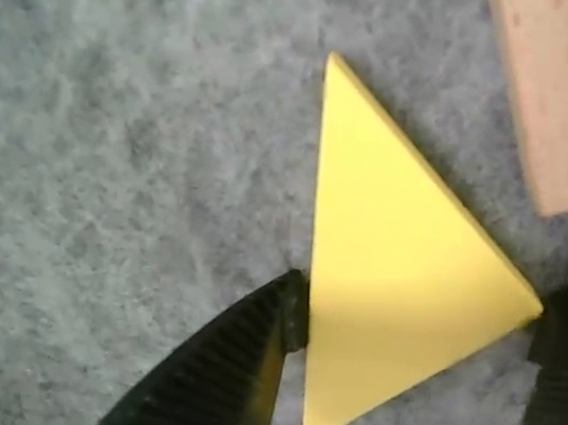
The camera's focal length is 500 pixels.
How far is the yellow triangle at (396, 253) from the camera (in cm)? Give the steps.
True size: about 3.8 cm
Edge pixels: (313, 249), (506, 259)
Size in the image = sqrt((506 - 313)^2 + (259 - 249)^2) = 193 px
Depth = focal length * true size / size in the image = 500 * 3.8 / 193 = 9.8 cm
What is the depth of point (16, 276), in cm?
12.0
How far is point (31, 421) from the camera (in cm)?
14.6
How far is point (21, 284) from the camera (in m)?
0.121
